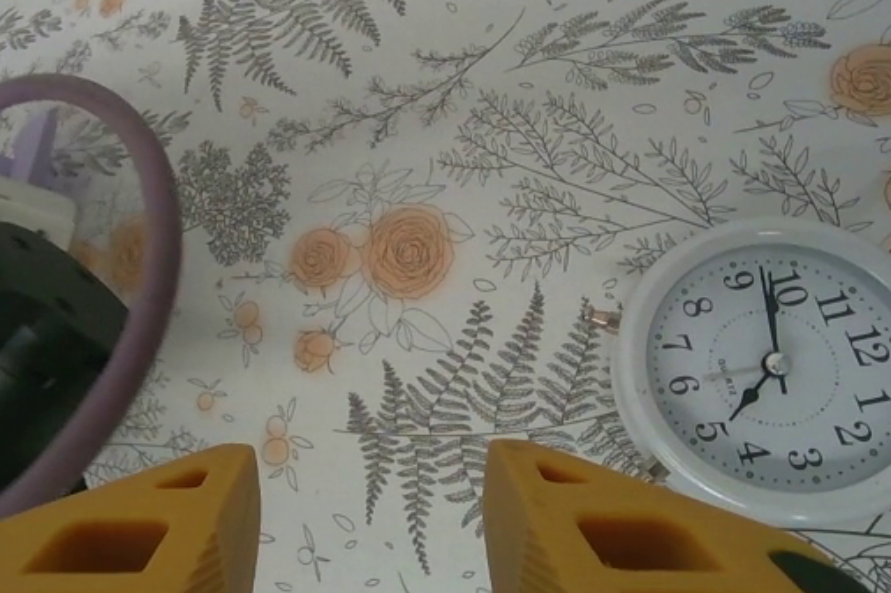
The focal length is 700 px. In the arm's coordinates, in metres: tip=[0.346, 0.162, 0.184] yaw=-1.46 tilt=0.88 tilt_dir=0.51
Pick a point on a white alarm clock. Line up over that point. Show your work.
White alarm clock: pixel (789, 377)
Going straight down, the gripper lands at: (585, 466)
Gap right in the image ~ 0.063 m
Gap up in the image ~ 0.022 m
Image right, in the arm's axes = (cos(yaw), sin(yaw)) = (cos(-1.46), sin(-1.46)) = (0.111, -0.994)
Image up, in the arm's axes = (-sin(yaw), cos(yaw)) = (0.994, 0.111)
Move = gap right * image right + gap up * image up = 0.063 * (0.111, -0.994) + 0.022 * (0.994, 0.111) = (0.029, -0.060) m
Goal = tip + move = (0.346, 0.162) + (0.029, -0.060) = (0.375, 0.102) m
Distance to move = sqrt(0.029**2 + (-0.060)**2) = 0.067 m
Lined up to begin with (within 0.02 m)? 0.067 >= 0.02, so no
